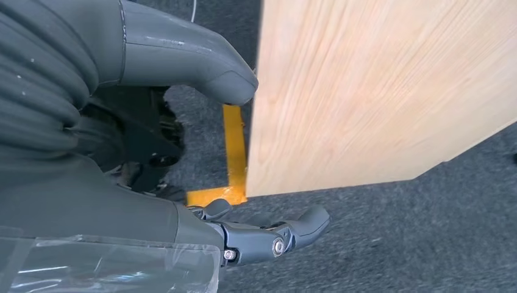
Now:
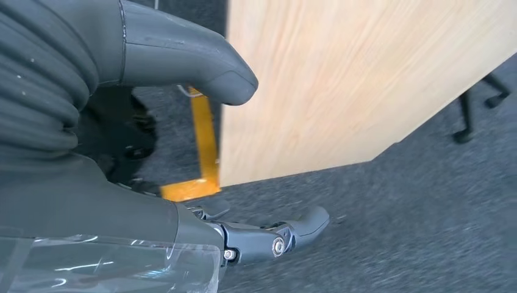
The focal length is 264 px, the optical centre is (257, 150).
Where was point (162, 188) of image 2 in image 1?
[188, 194]
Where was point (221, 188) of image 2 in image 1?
[247, 198]
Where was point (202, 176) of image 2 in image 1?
[229, 185]
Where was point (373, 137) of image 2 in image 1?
[418, 154]
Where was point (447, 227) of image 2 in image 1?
[505, 264]
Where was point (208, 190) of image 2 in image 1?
[234, 199]
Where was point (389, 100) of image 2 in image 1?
[442, 115]
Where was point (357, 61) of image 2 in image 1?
[409, 69]
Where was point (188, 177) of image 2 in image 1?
[215, 184]
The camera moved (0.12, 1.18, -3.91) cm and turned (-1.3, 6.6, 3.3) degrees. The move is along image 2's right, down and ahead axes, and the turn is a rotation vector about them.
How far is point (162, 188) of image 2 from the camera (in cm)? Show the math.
Same point in image 1: (188, 194)
Lens distortion: small
Without the rotation = (188, 194) rotated by (1.3, -6.6, -3.3) degrees = (157, 194)
Parallax in y = 194 − 188 = 6 px, too small to triangulate
Depth ≈ 81.3 cm
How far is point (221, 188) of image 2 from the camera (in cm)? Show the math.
Same point in image 1: (247, 198)
Lens distortion: small
Without the rotation = (247, 198) rotated by (1.3, -6.6, -3.3) degrees = (219, 194)
Parallax in y = 194 − 188 = 6 px, too small to triangulate
Depth ≈ 84.4 cm
